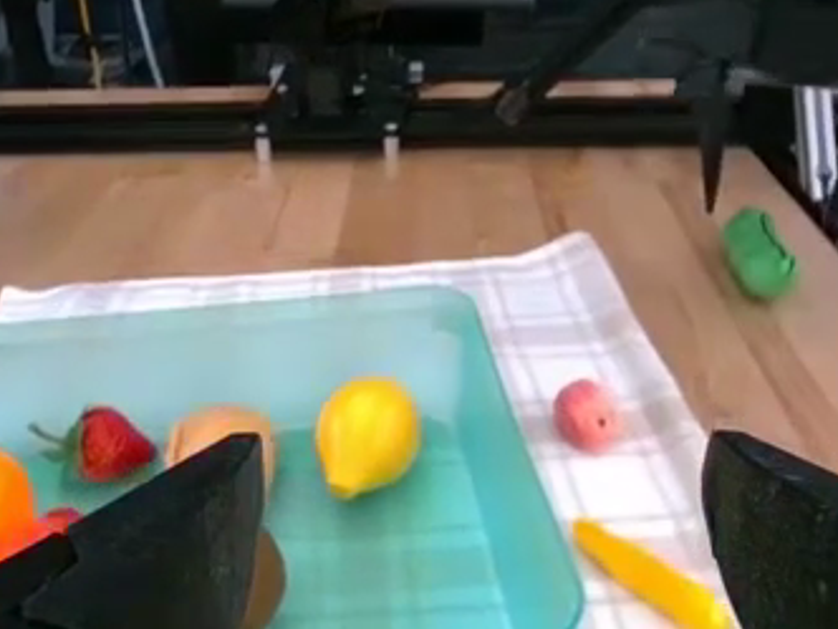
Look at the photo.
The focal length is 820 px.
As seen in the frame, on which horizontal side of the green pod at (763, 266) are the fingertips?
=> left
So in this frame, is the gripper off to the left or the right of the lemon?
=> right
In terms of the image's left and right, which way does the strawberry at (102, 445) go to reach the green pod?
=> right
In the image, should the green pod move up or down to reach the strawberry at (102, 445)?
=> down
